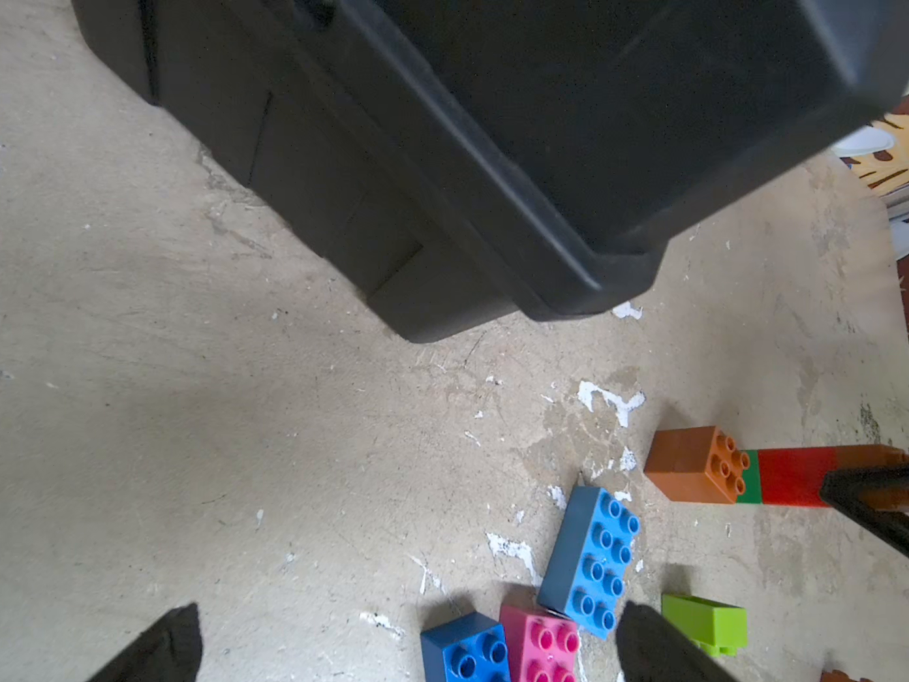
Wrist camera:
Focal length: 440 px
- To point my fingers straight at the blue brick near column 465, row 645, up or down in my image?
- Down
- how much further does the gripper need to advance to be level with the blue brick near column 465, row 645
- 5.5 cm
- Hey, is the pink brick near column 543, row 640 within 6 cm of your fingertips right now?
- Nope
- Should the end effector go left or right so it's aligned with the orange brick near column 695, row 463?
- Right
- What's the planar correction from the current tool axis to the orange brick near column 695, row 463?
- 16.4 cm to the right, 6.6 cm down
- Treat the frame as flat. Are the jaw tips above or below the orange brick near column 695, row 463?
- Below
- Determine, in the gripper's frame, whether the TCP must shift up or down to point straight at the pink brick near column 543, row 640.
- Down
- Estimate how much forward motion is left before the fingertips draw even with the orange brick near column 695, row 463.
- 14.6 cm
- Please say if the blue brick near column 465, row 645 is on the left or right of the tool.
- Right
